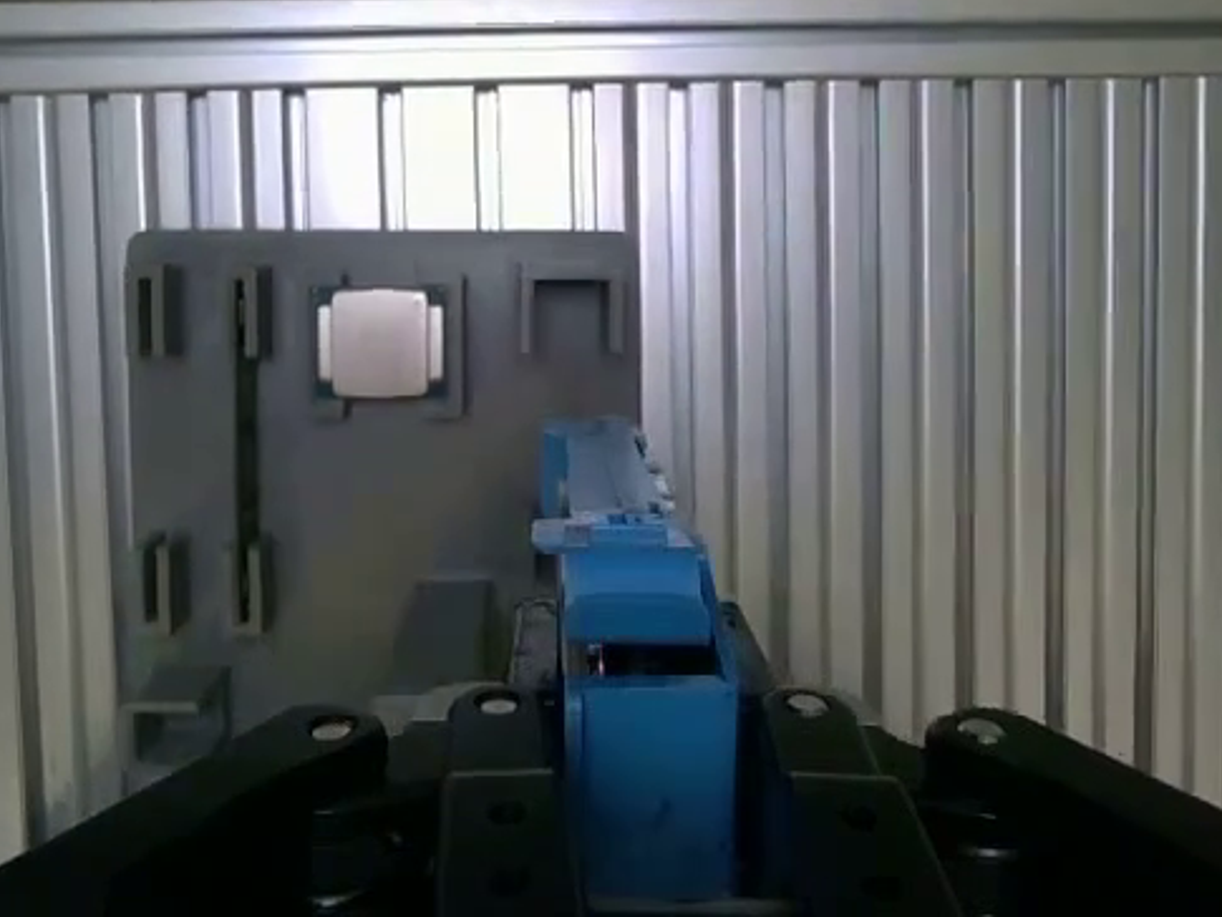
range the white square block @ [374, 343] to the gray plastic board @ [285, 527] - 87mm.
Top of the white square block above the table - 19mm.
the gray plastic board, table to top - 31mm.
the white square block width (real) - 47mm.
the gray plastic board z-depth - 406mm.
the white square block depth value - 390mm.
